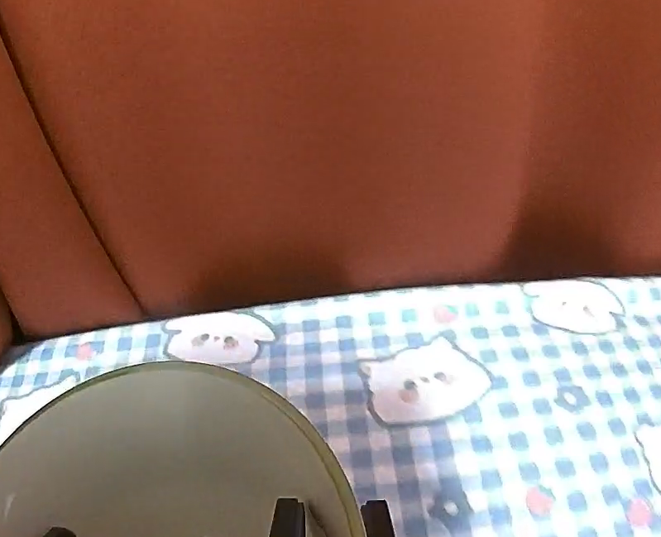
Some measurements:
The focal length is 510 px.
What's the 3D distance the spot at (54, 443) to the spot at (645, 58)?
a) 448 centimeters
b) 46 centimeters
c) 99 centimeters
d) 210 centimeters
b

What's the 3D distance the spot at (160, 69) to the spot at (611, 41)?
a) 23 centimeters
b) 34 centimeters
b

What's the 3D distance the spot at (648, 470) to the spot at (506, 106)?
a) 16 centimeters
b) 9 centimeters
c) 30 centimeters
c

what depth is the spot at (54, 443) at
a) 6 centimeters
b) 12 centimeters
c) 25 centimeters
b

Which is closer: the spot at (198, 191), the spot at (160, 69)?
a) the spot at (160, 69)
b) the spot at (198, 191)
a

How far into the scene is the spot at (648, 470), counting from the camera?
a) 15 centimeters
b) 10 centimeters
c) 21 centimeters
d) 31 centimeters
d

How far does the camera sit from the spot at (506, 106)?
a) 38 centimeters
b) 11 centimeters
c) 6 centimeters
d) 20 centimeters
a

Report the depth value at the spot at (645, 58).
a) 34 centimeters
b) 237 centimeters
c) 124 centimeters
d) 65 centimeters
a

